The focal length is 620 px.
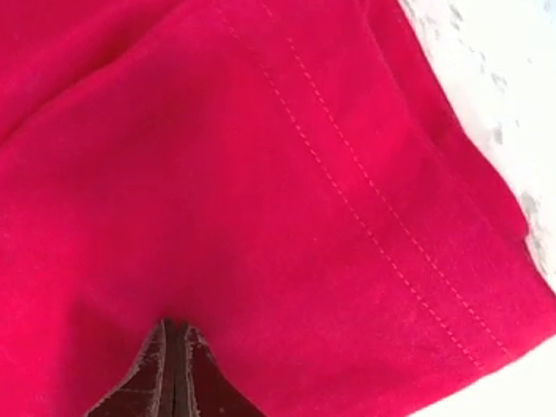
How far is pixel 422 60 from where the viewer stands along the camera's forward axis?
0.485 feet

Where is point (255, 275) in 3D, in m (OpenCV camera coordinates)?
(-0.006, 0.016, 0.144)

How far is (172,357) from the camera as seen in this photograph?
0.118 meters

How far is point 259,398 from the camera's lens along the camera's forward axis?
148 mm

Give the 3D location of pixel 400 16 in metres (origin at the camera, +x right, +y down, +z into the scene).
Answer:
(0.026, -0.042, 0.145)

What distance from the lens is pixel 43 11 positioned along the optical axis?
0.432 ft

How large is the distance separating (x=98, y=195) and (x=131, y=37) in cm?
3.5

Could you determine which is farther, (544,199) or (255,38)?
(544,199)

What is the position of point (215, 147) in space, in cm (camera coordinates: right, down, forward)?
(-1.4, -1.3, 13.9)

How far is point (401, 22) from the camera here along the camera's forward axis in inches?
5.73

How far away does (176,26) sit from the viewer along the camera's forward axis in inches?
5.18

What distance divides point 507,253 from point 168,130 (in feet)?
0.274

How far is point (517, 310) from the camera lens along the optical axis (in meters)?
0.155

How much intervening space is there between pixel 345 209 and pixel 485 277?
0.122 feet

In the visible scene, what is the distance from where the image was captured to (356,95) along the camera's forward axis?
141mm

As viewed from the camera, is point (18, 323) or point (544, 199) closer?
point (18, 323)

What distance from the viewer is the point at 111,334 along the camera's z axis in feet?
0.464

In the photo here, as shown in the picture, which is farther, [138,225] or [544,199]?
[544,199]

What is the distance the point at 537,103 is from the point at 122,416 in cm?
12.1

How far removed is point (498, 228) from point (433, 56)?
4.3cm
